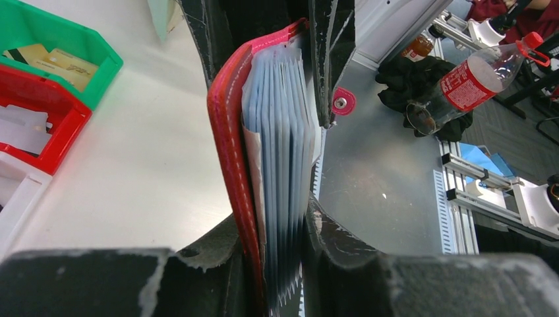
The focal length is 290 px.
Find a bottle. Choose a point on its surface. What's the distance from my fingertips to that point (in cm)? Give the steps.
Where the fingertips would meet: at (280, 195), depth ≈ 14.9 cm
Bottle: at (484, 75), depth ≈ 62.5 cm
Ahead = object depth − fingertip depth = 62.5 − 14.9 = 47.6 cm
Right of the fingertips ≈ 44.5 cm
Down from the fingertips ≈ -20.3 cm
Total distance = √(ahead² + right² + down²) = √(47.6² + 44.5² + (-20.3)²) = 68.3 cm
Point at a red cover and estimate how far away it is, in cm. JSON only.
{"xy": [226, 89], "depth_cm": 8.0}
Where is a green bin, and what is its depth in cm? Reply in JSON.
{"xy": [29, 26], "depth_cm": 47.2}
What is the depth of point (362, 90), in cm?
81.0
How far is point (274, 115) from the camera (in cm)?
8.3
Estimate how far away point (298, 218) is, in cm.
9.9
